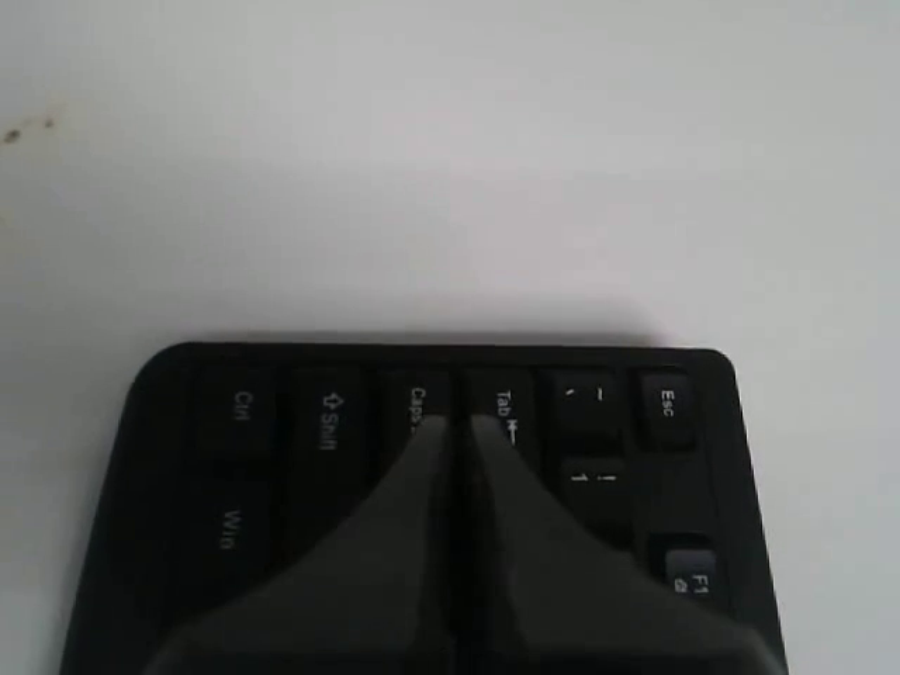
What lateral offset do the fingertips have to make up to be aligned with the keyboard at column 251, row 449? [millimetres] 42 mm left.
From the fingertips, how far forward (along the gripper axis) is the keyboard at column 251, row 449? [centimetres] Around 2.3 cm.
